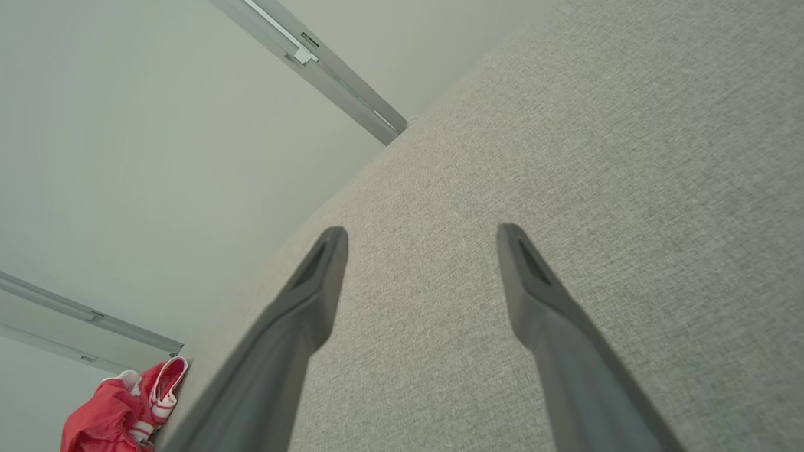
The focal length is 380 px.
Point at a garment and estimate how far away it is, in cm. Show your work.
Location: (114, 429)
Edge pixels: (84, 404), (155, 436)
Span in the image = sqrt((155 - 84)^2 + (436 - 404)^2) = 78 px
Physical span ≈ 9.4 cm
Distance from the camera = focal length * physical span / span in the image = 380 * 9.4 / 78 = 45.8 cm
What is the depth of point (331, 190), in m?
0.891
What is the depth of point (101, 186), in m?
0.844
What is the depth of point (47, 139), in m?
0.765
